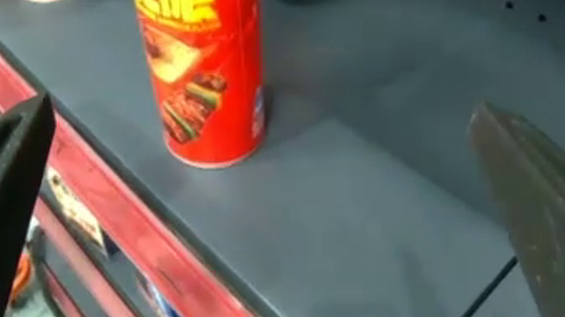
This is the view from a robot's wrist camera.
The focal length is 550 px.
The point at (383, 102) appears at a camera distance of 15 in.
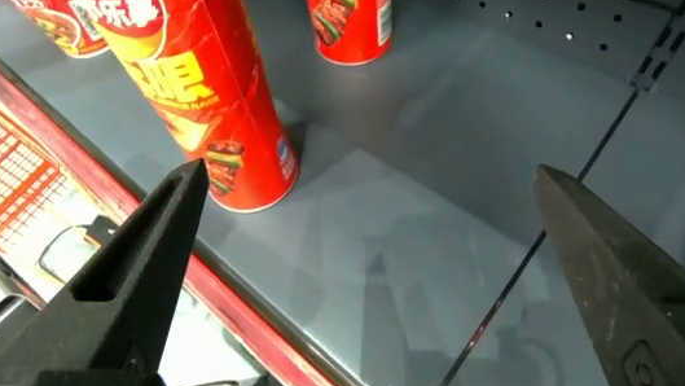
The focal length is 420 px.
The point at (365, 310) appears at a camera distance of 10 in.
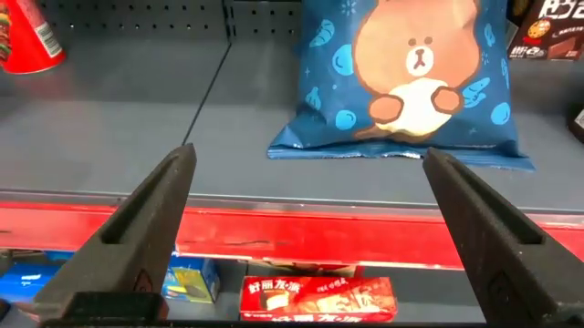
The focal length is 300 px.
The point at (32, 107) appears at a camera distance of 12 in.
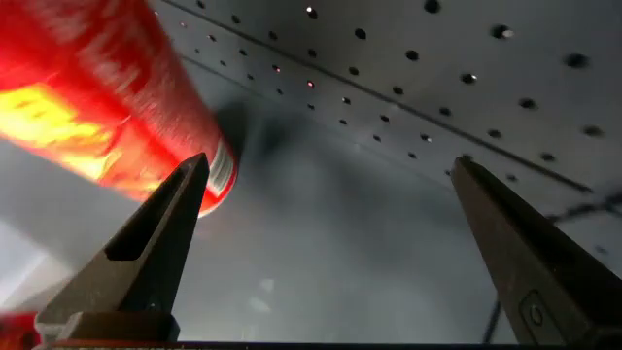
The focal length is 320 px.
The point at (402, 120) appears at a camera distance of 7 in.
